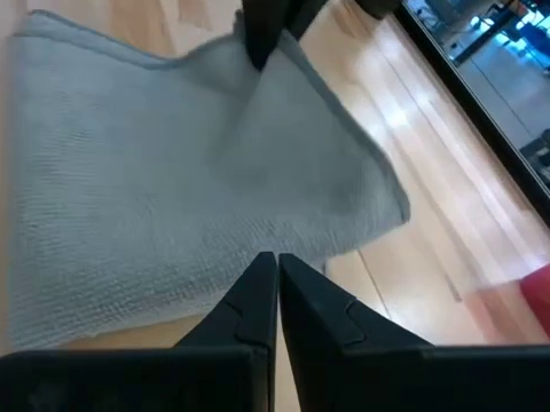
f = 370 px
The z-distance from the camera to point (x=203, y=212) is 6 in.
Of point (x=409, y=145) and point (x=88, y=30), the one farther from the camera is point (x=409, y=145).
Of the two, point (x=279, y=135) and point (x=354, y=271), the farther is point (x=354, y=271).
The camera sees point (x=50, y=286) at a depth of 5 in.
